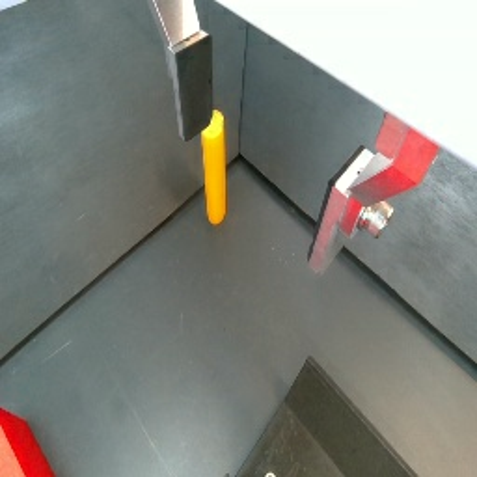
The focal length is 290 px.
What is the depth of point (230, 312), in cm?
31.0
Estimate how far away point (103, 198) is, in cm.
32.0
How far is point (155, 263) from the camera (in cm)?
33.8
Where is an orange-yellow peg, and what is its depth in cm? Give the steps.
Location: (215, 153)
Endpoints: (204, 168), (225, 167)
Apparent size = sqrt((225 - 204)^2 + (168 - 167)^2) = 21 px
Physical size ≈ 2.2 cm
Distance from the camera = focal length * physical size / apparent size = 290 * 2.2 / 21 = 30.4 cm
